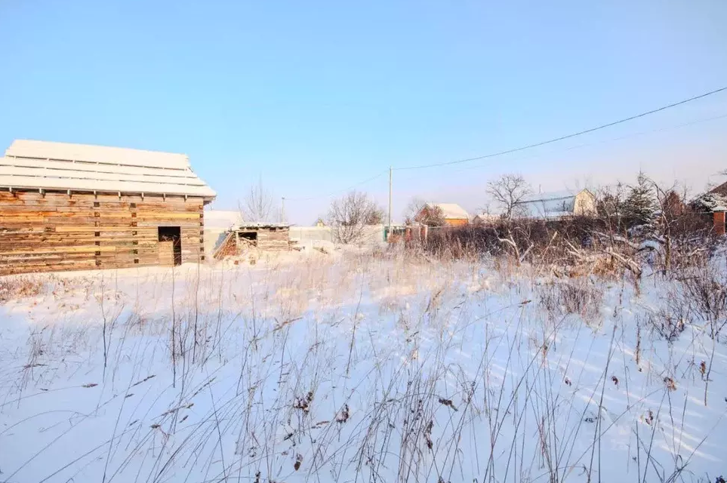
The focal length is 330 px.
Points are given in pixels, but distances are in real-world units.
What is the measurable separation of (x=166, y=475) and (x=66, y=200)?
14751mm

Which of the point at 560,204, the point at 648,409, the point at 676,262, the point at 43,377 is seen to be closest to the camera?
the point at 648,409

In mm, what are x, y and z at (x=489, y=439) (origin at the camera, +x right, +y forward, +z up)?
(798, 2122, -1257)

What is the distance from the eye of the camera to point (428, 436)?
2.02 m

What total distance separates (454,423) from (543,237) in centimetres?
1065

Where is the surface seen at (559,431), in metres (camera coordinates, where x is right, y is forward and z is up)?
(1.26, 2.16, -1.23)

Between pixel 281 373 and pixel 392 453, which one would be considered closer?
pixel 392 453

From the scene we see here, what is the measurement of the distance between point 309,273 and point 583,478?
6438 millimetres

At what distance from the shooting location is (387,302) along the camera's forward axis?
16.9 feet

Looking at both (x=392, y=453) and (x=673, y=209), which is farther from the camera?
(x=673, y=209)

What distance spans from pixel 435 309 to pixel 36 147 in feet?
56.2

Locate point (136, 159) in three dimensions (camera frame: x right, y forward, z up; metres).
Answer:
(-10.01, 14.52, 3.60)

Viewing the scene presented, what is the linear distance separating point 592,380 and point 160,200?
15159 mm

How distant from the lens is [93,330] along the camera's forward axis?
440 cm

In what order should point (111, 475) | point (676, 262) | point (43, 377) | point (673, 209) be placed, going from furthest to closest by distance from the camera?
point (673, 209) → point (676, 262) → point (43, 377) → point (111, 475)

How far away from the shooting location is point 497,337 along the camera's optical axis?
142 inches

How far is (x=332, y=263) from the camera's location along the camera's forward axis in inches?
401

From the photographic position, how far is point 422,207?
1935 inches

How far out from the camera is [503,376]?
282 centimetres

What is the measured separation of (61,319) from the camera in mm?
5052

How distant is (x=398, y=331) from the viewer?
3980 millimetres

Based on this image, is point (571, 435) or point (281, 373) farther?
point (281, 373)

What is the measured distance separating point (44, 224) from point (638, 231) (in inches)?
755
